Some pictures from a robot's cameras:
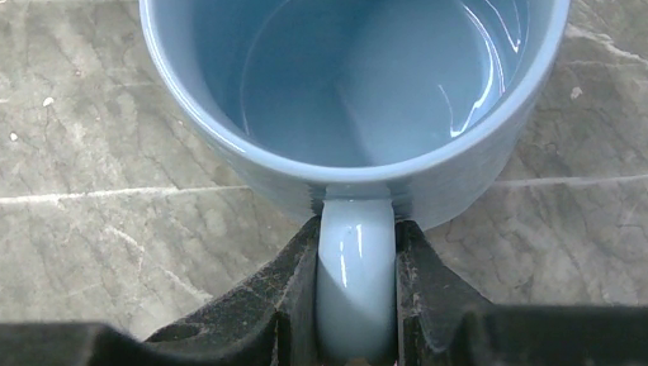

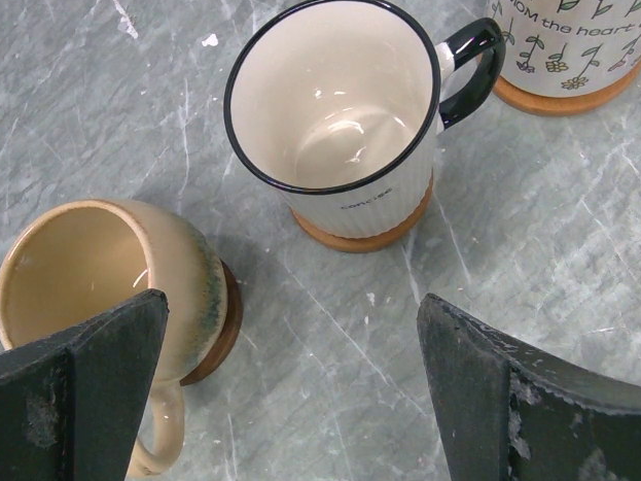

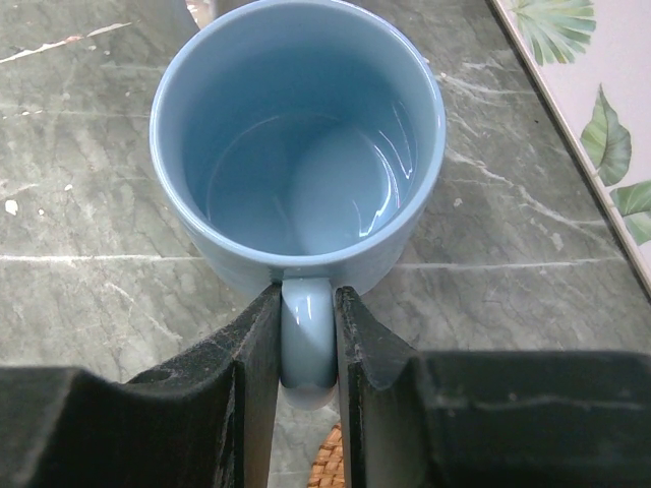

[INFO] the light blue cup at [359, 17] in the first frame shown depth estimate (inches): 6.8
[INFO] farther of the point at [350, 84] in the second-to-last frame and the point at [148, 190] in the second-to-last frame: point at [148, 190] in the second-to-last frame
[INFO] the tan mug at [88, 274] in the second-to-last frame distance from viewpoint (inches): 9.6
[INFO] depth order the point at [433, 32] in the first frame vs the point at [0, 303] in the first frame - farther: point at [0, 303] in the first frame
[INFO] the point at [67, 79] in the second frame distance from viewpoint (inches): 13.7
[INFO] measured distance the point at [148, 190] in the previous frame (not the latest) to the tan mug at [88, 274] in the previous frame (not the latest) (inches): 3.4
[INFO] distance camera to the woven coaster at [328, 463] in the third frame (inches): 7.7
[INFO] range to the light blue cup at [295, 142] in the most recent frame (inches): 7.6
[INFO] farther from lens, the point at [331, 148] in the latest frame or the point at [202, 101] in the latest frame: point at [331, 148] in the latest frame
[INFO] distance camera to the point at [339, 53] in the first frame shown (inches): 6.8
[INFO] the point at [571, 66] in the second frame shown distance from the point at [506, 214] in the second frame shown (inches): 3.2
